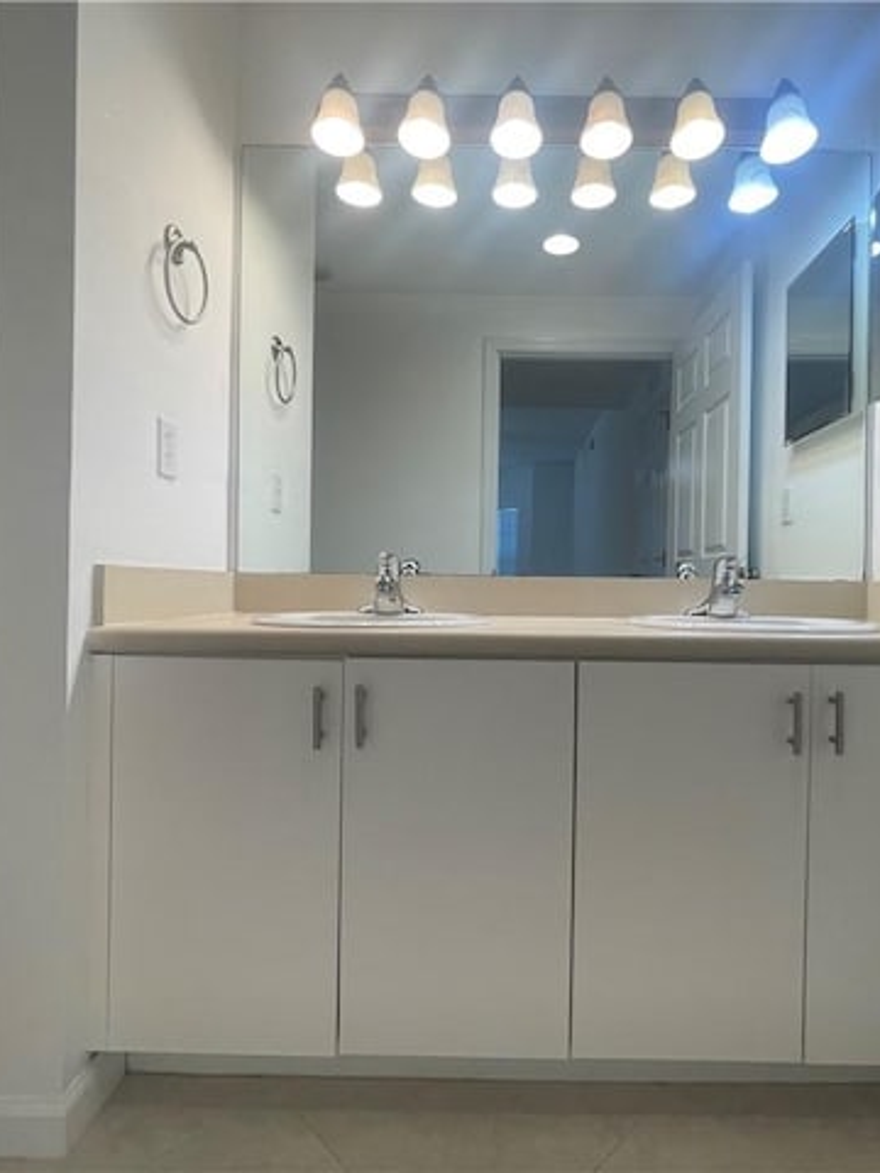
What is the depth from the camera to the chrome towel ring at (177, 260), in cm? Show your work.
Edge pixels: (182, 229), (182, 325)
True span parallel to the image plane: about 19.1 cm
Apparent span = 325 - 229 = 96 px
Focal length: about 720 px
Depth = focal length * true span / apparent span = 720 * 19.1 / 96 = 143.3 cm
